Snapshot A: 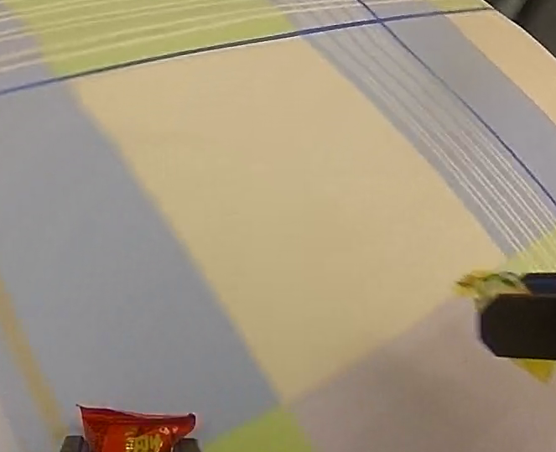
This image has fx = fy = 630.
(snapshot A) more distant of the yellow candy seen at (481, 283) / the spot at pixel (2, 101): The spot at pixel (2, 101).
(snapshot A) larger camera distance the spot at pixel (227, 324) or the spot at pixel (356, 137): The spot at pixel (356, 137).
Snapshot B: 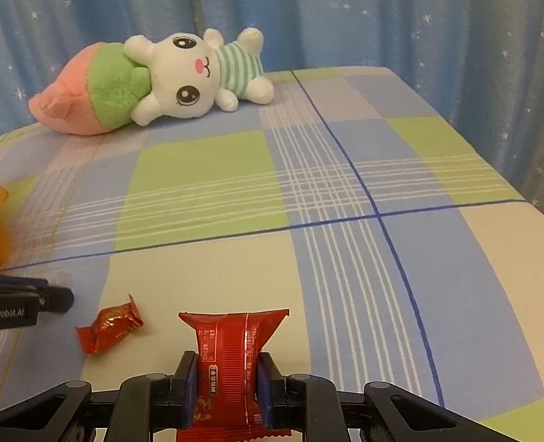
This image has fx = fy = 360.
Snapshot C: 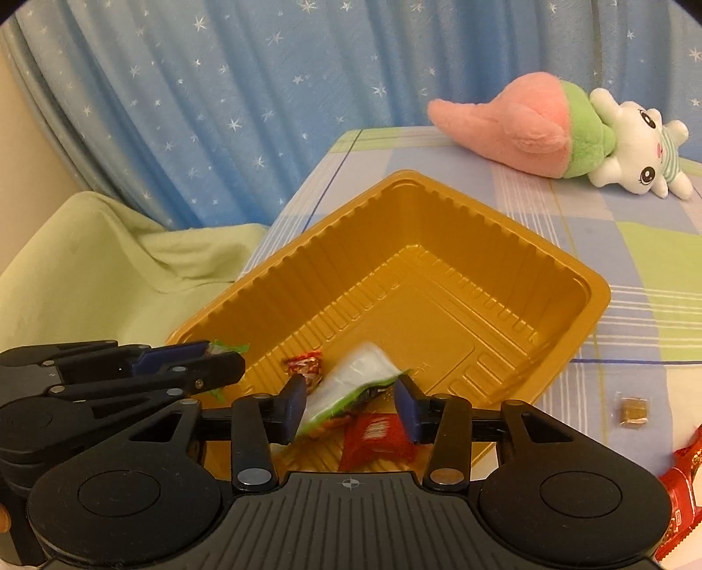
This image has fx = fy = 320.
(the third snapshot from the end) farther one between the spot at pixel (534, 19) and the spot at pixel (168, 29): The spot at pixel (534, 19).
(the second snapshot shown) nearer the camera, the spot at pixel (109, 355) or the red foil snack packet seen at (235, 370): The red foil snack packet seen at (235, 370).
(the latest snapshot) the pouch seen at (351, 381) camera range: 22 centimeters.
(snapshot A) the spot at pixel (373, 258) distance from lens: 26 centimeters.
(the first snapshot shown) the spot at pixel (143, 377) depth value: 19 centimeters.
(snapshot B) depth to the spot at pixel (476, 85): 69 centimeters.
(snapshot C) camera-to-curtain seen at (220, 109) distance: 60 centimeters.
